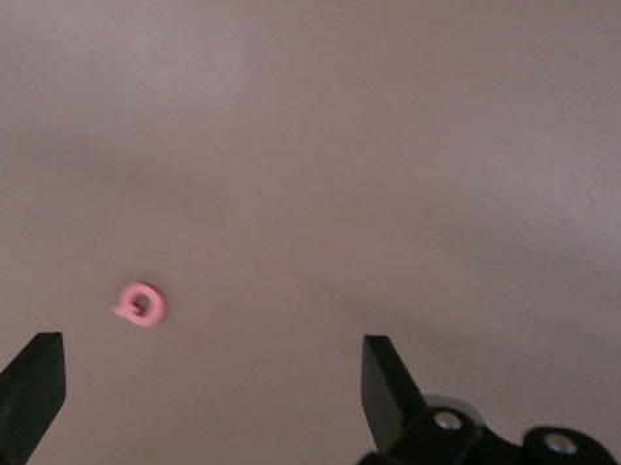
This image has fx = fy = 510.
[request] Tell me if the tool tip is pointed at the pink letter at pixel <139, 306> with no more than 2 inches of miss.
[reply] No.
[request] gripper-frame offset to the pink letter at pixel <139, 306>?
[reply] 2.9 inches to the left, then 2.5 inches down, then 8.9 inches forward.
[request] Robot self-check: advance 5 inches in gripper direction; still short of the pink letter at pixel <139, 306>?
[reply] Yes.
